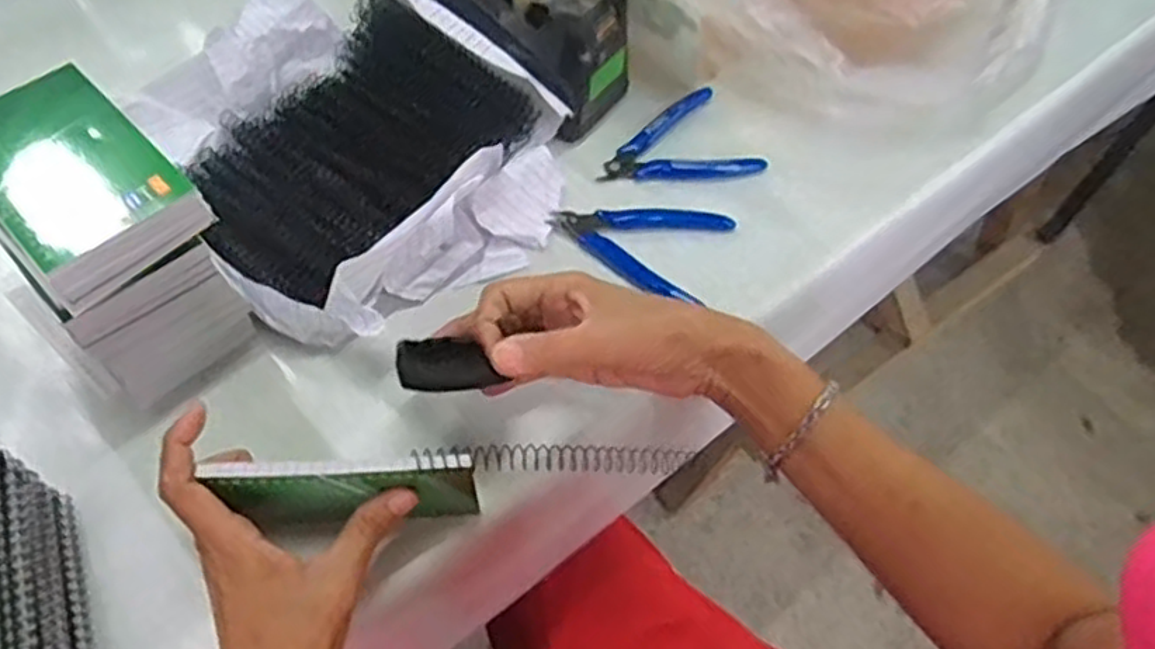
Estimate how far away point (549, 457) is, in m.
0.43
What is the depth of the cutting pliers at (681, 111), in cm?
67.0
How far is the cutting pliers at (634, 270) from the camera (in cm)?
61.1
